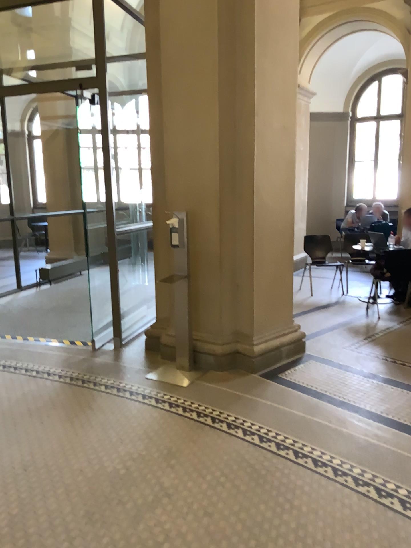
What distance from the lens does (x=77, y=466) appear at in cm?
255

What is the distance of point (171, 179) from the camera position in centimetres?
387

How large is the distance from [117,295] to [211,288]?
1048 millimetres

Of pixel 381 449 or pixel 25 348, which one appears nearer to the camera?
pixel 381 449

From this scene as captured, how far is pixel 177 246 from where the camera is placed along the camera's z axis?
364cm

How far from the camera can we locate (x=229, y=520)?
2115mm

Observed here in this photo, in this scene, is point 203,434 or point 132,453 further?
point 203,434

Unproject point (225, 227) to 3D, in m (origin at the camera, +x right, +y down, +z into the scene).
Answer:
(0.15, -0.38, 3.76)

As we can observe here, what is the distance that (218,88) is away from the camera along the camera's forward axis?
352 centimetres

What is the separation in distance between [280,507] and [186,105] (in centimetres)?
294

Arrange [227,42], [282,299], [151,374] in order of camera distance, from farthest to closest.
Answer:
1. [282,299]
2. [151,374]
3. [227,42]

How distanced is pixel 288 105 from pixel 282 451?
2.67 metres

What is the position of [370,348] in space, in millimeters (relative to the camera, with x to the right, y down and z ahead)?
(1537, 718, 4270)

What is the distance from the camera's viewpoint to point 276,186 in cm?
377

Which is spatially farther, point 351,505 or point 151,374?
point 151,374

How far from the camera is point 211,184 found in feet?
12.0

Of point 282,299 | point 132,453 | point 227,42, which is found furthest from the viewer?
point 282,299

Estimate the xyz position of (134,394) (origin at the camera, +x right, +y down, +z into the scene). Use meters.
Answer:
(-0.54, 0.92, 3.45)

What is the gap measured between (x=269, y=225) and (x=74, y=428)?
2157mm

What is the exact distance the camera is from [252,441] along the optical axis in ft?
9.07

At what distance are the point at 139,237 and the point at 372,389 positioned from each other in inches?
99.1

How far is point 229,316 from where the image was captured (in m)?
3.88

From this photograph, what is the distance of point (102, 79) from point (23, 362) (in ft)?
8.52
